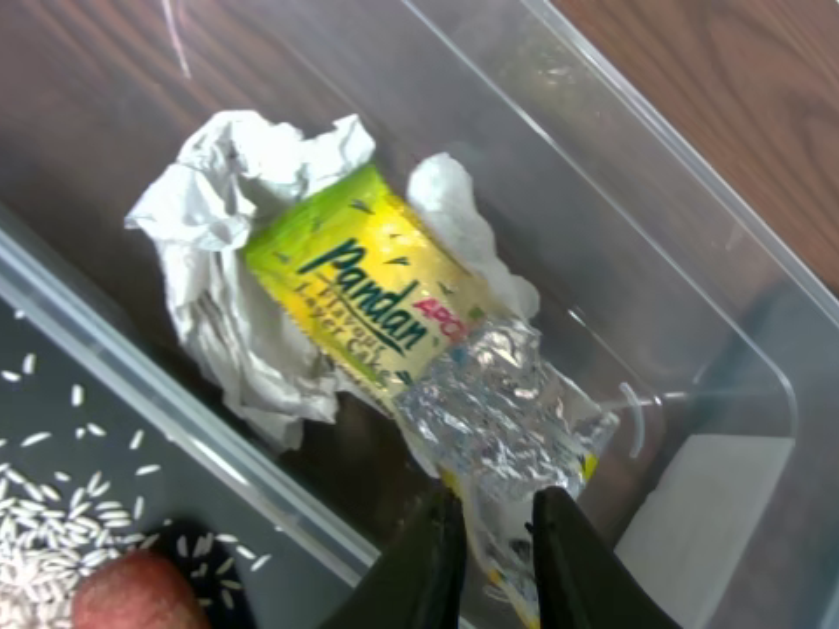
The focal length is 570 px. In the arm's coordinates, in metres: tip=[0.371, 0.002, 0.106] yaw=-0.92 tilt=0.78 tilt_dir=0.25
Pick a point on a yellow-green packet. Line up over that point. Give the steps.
Yellow-green packet: pixel (366, 289)
Spot straight below the gripper: (370, 485)
Gap right in the image ≈ -0.010 m
Gap up in the image ≈ 0.061 m
Image right, in the arm's axes = (cos(yaw), sin(yaw)) = (cos(-0.92), sin(-0.92)) = (0.606, -0.796)
Image up, in the arm's axes = (-sin(yaw), cos(yaw)) = (0.796, 0.606)
Move = gap right · image right + gap up · image up = -0.010 · (0.606, -0.796) + 0.061 · (0.796, 0.606) = (0.042, 0.045) m
Target = tip + move = (0.371, 0.002) + (0.042, 0.045) = (0.413, 0.047) m
Length of the move = √(0.042² + 0.045²) = 0.062 m
Lined up before moving (within 0.02 m)? 0.062 ≥ 0.02, so no
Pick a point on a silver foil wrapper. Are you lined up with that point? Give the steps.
Silver foil wrapper: pixel (488, 402)
Spot straight below the gripper: (370, 485)
Gap right in the image ≈ 0.026 m
Gap up in the image ≈ 0.026 m
Image right, in the arm's axes = (cos(yaw), sin(yaw)) = (cos(-0.92), sin(-0.92)) = (0.606, -0.796)
Image up, in the arm's axes = (-sin(yaw), cos(yaw)) = (0.796, 0.606)
Move = gap right · image right + gap up · image up = 0.026 · (0.606, -0.796) + 0.026 · (0.796, 0.606) = (0.036, -0.005) m
Target = tip + move = (0.371, 0.002) + (0.036, -0.005) = (0.407, -0.003) m
Length of the move = √(0.036² + (-0.005)²) = 0.036 m
Lined up (within 0.02 m)? 0.036 ≥ 0.02, so no
